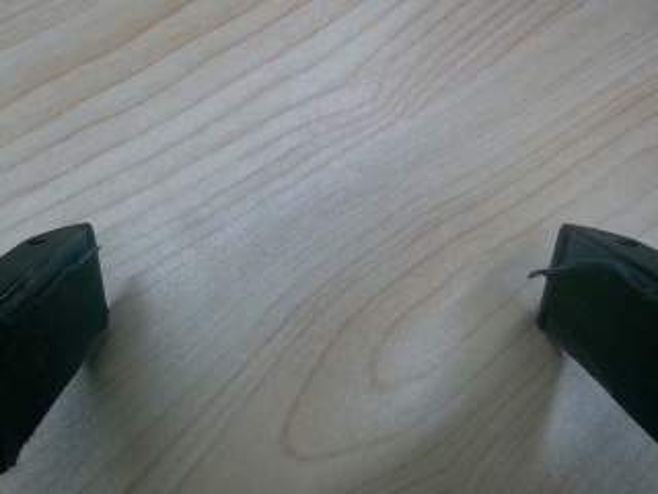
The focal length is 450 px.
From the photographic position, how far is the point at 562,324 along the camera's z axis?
3.32 inches

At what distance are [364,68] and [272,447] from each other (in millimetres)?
97

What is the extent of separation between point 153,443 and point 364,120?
0.292 feet

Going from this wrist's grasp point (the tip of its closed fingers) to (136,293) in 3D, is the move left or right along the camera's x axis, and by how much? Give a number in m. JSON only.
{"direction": "left", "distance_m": 0.041}

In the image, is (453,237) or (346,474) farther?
(453,237)

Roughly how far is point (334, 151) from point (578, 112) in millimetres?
66

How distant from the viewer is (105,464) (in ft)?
0.263

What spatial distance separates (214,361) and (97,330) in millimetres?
24

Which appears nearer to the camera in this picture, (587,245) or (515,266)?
(587,245)

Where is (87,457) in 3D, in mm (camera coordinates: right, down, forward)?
(-46, 40, 80)

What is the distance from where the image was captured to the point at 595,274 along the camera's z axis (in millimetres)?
76

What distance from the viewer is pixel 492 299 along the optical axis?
0.330 feet

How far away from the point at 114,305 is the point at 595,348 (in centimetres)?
9.1

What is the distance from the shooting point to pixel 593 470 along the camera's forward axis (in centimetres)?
8.9

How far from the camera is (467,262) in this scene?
103 mm

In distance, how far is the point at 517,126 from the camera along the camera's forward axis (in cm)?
12.0

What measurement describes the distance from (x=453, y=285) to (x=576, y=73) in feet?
0.245

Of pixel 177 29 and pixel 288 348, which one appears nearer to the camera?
pixel 288 348

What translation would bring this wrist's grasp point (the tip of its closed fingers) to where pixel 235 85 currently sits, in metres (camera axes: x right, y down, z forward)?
(-0.025, -0.045, 0.005)

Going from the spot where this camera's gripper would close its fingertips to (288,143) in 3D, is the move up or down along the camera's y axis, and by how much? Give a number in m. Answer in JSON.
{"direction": "up", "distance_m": 0.028}

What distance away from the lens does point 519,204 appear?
0.363 feet

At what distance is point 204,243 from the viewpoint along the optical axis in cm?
9.9

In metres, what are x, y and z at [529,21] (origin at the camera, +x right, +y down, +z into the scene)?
(0.058, -0.066, 0.135)

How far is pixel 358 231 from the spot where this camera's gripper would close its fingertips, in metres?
0.012

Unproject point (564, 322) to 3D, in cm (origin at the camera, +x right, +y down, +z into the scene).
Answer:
(4.2, 1.4, 8.4)
